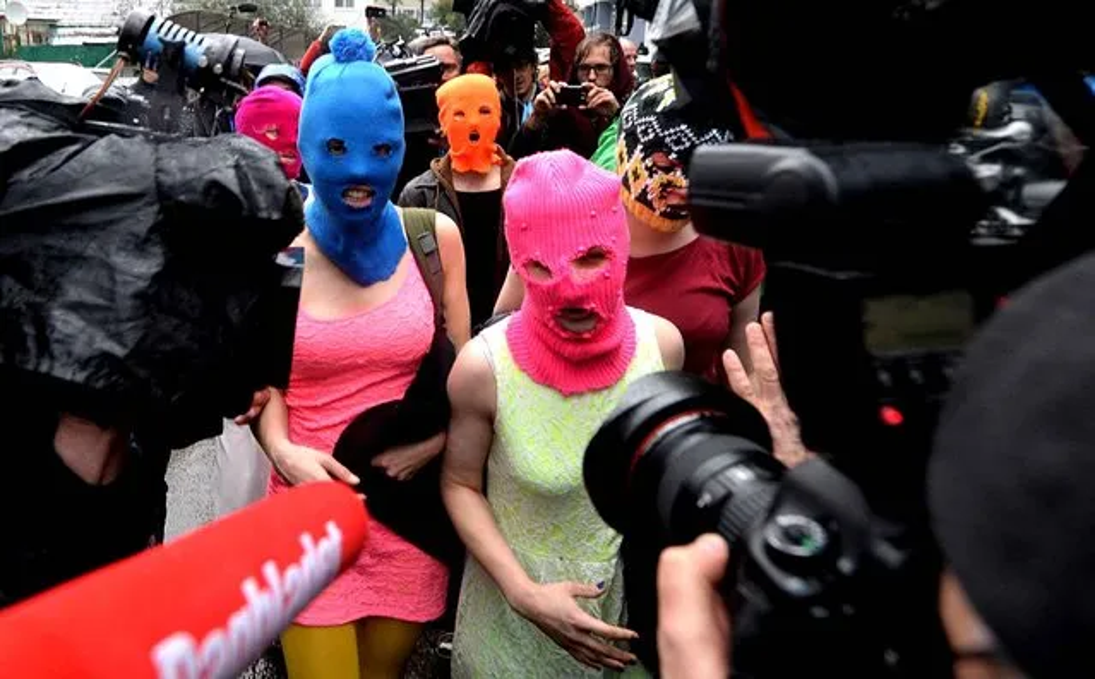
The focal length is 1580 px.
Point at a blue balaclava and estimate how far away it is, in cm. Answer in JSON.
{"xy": [353, 160], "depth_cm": 271.6}
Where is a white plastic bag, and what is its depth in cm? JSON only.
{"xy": [239, 468], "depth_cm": 289.7}
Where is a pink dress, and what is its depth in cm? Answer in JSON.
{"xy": [328, 410], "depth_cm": 263.6}
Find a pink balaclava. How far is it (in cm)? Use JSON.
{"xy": [569, 273], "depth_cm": 238.4}
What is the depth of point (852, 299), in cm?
156.0
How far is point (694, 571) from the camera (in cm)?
166.9
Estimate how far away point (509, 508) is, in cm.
243.2
